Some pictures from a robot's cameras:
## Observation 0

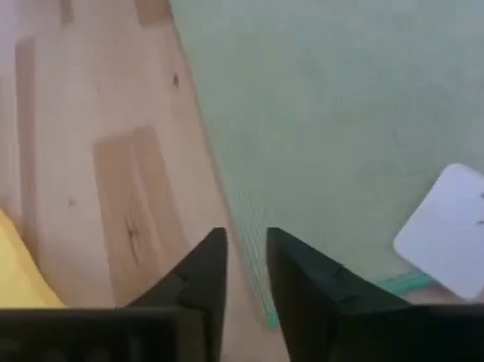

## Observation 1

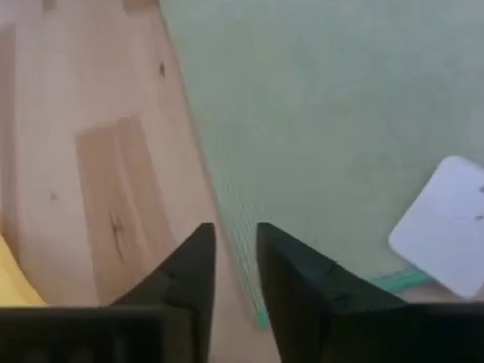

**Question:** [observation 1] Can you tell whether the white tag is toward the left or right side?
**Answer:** right

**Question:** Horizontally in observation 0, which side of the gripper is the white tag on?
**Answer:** right

